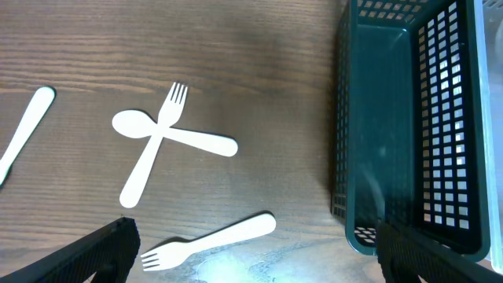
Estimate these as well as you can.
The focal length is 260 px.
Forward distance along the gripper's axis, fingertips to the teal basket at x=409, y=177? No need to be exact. Approximately 19 cm.
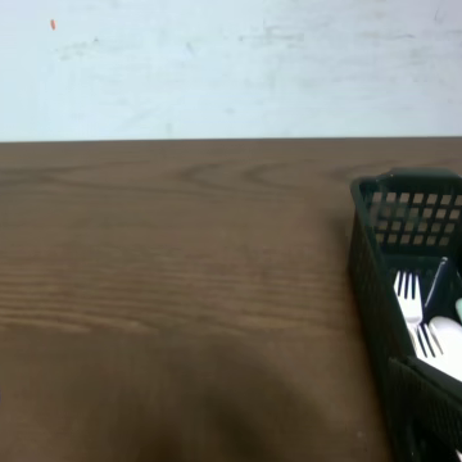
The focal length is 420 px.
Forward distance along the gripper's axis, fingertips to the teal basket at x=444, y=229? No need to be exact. Approximately 28 cm.
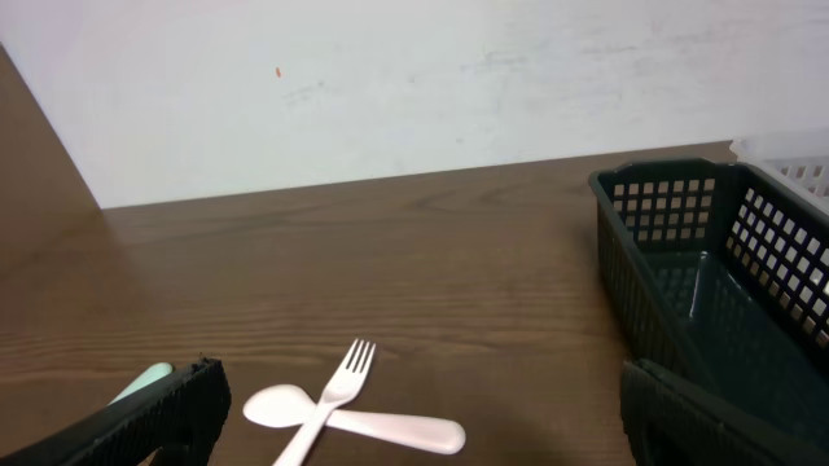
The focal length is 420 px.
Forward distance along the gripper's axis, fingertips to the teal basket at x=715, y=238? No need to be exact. Approximately 26 cm.
